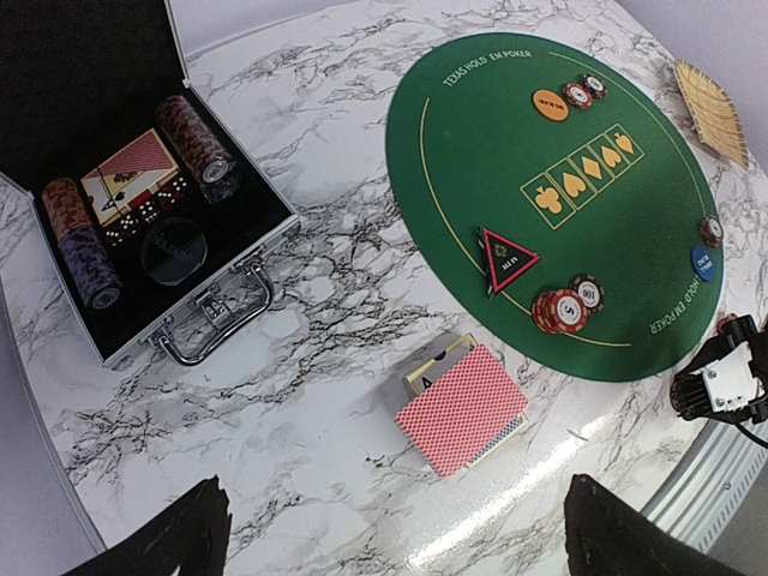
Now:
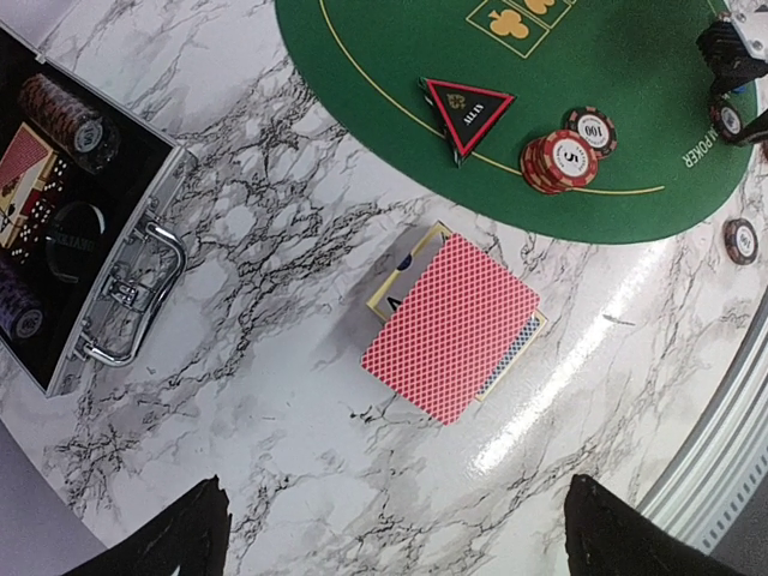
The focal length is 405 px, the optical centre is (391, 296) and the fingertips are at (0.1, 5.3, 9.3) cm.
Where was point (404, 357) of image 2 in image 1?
[428, 420]
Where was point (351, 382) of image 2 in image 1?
[374, 433]
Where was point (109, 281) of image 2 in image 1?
[205, 295]
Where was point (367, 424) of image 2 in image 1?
[377, 468]
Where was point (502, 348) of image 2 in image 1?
[495, 430]
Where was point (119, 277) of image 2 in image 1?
[213, 295]
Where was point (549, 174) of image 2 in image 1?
[551, 319]
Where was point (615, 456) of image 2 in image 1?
[556, 539]
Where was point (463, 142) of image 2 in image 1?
[498, 281]
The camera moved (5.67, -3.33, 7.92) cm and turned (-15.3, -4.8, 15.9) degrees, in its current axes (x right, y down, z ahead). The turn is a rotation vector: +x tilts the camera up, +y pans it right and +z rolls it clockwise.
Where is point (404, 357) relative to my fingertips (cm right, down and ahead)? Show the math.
Same point in image 1: (428, 420)
Lens distortion: small
Corrected for the turn = (428, 420) rotated by (15.3, 4.8, -15.9) degrees = (477, 291)
Disparity in x = 477 - 404 = 73 px
Pixels from centre = 477 - 391 = 86 px
Depth = (focal length × move right - pixels from centre × move ahead) / disparity = (405 × 5.67 - 86 × 7.92) / 73 = (2296.35 - 681.12) / 73 = 1615.23 / 73 = 22.1 cm
Right of the camera = (x - centre x) × depth / focal length = (404 - 391) × 22.1 / 405 = 0.7 cm
Down from the camera = (y - centre y) × depth / focal length = (357 - 296) × 22.1 / 405 = 3.3 cm
Offset = (right, down, depth) - fingertips = (0.7, 3.3, 22.1) - (0.1, 5.3, 9.3) = (0.6, -2.0, 12.8) cm
Between the fingers? no
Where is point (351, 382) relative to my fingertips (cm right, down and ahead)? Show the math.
Same point in image 1: (374, 433)
Lens distortion: small
Corrected for the turn = (374, 433) rotated by (15.3, 4.8, -15.9) degrees = (430, 316)
Disparity in x = 430 - 351 = 79 px
Pixels from centre = 430 - 391 = 39 px
Depth = (focal length × move right - pixels from centre × move ahead) / disparity = (405 × 5.67 - 39 × 7.92) / 79 = (2296.35 - 308.88) / 79 = 1987.47 / 79 = 25.2 cm
Right of the camera = (x - centre x) × depth / focal length = (351 - 391) × 25.2 / 405 = -2.5 cm
Down from the camera = (y - centre y) × depth / focal length = (382 - 296) × 25.2 / 405 = 5.4 cm
Offset = (right, down, depth) - fingertips = (-2.5, 5.4, 25.2) - (0.1, 5.3, 9.3) = (-2.6, 0.1, 15.9) cm
Between the fingers? no
